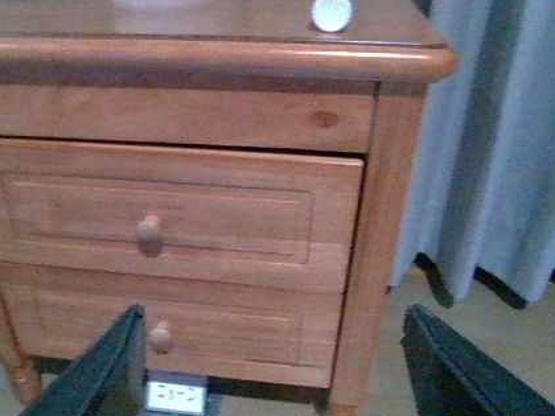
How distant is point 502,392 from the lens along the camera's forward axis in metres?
0.078

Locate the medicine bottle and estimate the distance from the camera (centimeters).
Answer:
(333,8), 42.1 centimeters

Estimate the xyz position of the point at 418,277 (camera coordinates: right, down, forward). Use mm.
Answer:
(257, 128, 992)

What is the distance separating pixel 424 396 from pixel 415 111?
1.214ft

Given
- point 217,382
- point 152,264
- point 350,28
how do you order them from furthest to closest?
point 217,382 → point 152,264 → point 350,28

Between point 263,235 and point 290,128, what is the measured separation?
0.114m

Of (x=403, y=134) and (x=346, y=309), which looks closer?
(x=403, y=134)

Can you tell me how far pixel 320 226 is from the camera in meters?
0.500

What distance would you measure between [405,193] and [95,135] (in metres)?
0.284

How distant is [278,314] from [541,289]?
540mm

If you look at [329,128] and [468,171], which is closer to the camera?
[329,128]

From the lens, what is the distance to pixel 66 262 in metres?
0.550

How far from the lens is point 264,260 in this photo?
1.721 feet

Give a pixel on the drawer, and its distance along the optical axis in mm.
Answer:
[46,205], 515 mm

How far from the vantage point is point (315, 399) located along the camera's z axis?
0.744 metres

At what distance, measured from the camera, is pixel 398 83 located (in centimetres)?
42.3

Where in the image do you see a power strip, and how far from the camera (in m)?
(177, 396), 0.683 m

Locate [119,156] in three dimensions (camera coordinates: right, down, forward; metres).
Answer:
(-0.147, -0.048, 0.478)

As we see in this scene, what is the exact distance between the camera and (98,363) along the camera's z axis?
8.0cm

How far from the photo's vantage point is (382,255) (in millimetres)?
509
